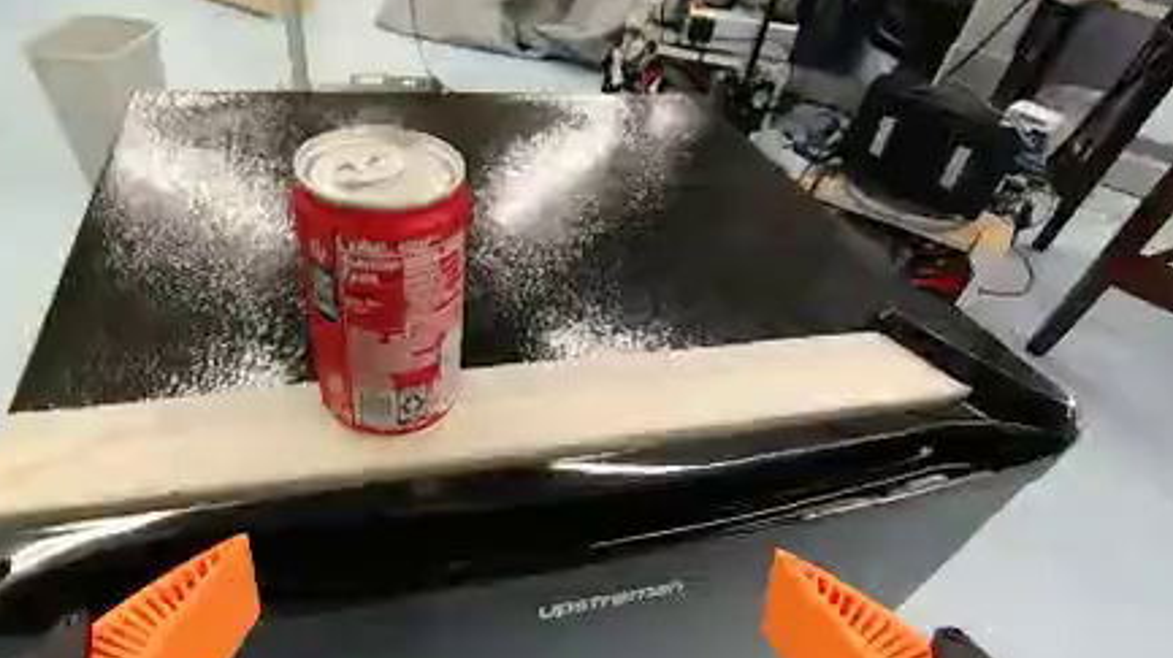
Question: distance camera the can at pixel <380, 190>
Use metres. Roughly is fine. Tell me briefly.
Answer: The depth of the can at pixel <380, 190> is 0.20 m.

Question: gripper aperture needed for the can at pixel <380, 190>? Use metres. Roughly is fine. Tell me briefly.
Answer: To grasp the can at pixel <380, 190>, the gripper must open about 0.05 m.

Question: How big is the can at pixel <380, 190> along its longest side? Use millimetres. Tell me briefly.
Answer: Lengthwise, the can at pixel <380, 190> comes in at around 112 mm.

